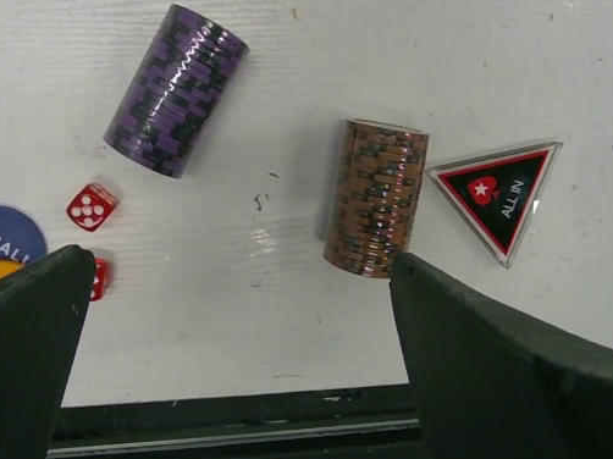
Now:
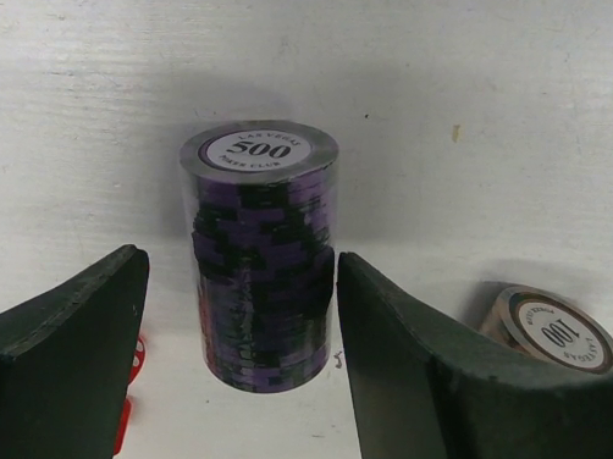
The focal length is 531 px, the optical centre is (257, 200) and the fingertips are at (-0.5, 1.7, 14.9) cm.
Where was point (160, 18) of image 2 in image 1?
out of view
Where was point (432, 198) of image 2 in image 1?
[292, 59]
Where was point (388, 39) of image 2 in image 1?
out of view
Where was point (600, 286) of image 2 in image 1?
[418, 115]
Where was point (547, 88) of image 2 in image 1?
out of view
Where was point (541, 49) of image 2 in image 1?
out of view
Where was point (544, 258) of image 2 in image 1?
[374, 97]
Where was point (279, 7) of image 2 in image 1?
out of view
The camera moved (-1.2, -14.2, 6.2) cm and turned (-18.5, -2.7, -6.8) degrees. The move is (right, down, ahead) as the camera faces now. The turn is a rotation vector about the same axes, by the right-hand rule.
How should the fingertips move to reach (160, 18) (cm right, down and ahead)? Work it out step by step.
In image 1: out of view, so can't triangulate
Depth ≈ 13.5 cm
Right of the camera = (x − centre x) × depth ÷ focal length = (160 − 257) × 13.5 ÷ 531 = -2.5 cm
Down from the camera = (y − centre y) × depth ÷ focal length = (18 − 200) × 13.5 ÷ 531 = -4.6 cm
Offset = (right, down, depth) − fingertips = (-2.5, -4.6, 13.5) − (-0.5, 1.7, 14.9) = (-2.0, -6.3, -1.4) cm
Would closing now pinch that exact spot? no
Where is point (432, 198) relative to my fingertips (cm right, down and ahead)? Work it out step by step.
In image 1: (292, 59)
Lens distortion: small
With the camera's turn undone = (292, 59) rotated by (18.5, 2.7, 6.8) degrees = (355, -143)
Disparity in y = -143 − 198 = -341 px
Pixels from centre = -143 − 200 = -343 px
Depth = (focal length × move down − pixels from centre × move ahead) ÷ disparity = (531 × (-14.2) − (-343) × 6.2) ÷ (-341) = (-7540.2 − (-2126.6)) ÷ (-341) = -5413.6 ÷ (-341) = 15.9 cm
Right of the camera = (x − centre x) × depth ÷ focal length = (432 − 257) × 15.9 ÷ 531 = 5.2 cm
Down from the camera = (y − centre y) × depth ÷ focal length = (198 − 200) × 15.9 ÷ 531 = -0.1 cm
Offset = (right, down, depth) − fingertips = (5.2, -0.1, 15.9) − (-0.5, 1.7, 14.9) = (5.7, -1.8, 1.0) cm
Would closing now pinch that exact spot? no
